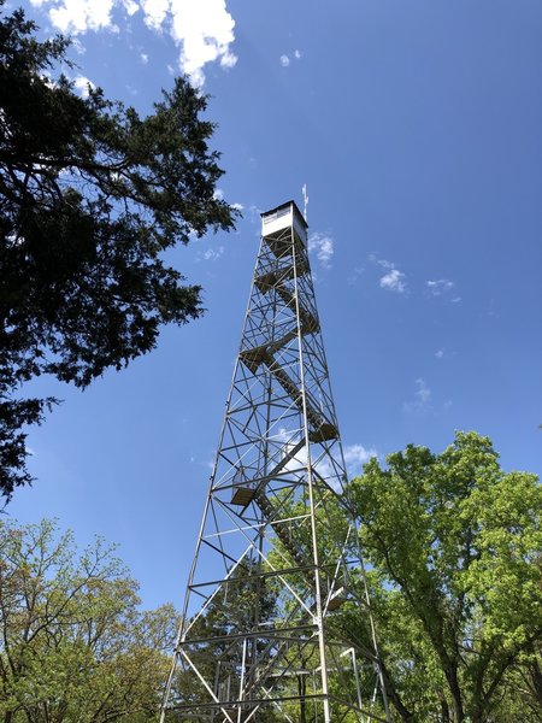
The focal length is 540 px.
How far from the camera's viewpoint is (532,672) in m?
20.2

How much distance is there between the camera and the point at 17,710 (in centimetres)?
1695

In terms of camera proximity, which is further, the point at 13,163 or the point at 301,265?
the point at 301,265

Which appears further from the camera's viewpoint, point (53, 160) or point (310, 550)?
point (310, 550)

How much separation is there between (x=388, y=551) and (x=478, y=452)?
4.35 m

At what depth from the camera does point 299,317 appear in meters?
16.3

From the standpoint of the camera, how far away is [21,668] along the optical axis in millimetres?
17594

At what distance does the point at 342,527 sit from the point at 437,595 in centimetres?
355

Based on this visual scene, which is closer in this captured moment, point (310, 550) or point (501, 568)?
point (501, 568)

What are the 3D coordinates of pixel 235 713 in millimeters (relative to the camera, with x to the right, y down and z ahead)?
(-972, 9634, 14633)

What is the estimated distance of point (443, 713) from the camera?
16.0 meters

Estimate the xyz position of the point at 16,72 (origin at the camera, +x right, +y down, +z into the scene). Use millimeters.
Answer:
(-4169, -4721, 8758)

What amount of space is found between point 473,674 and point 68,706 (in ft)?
43.8

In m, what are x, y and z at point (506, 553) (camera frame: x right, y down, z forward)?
(6.15, 5.02, 13.98)

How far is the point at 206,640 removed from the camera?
11.0m

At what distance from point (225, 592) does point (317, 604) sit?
3.16m

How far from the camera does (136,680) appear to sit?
2086cm

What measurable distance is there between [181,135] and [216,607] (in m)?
11.3

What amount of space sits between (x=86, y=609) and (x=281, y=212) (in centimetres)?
1648

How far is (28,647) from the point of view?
690 inches

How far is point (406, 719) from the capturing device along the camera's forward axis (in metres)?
15.1

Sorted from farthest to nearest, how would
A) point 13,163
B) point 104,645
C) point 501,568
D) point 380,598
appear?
1. point 104,645
2. point 380,598
3. point 501,568
4. point 13,163

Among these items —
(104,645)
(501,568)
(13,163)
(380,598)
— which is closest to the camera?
(13,163)
